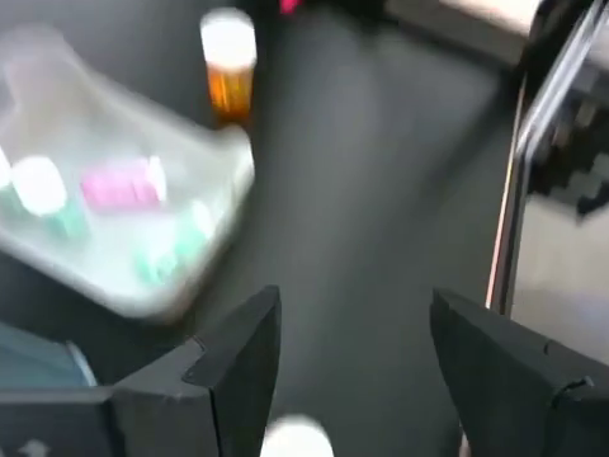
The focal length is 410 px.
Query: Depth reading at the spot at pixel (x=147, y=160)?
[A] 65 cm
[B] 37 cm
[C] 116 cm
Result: B
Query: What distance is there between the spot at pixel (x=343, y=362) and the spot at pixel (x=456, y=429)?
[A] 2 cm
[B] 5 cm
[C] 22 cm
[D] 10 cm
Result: D
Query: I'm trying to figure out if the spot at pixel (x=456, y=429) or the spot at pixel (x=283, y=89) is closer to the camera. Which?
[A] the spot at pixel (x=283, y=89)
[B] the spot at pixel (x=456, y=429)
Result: B
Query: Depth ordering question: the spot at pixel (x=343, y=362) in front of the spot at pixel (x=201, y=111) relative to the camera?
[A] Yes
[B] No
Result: A
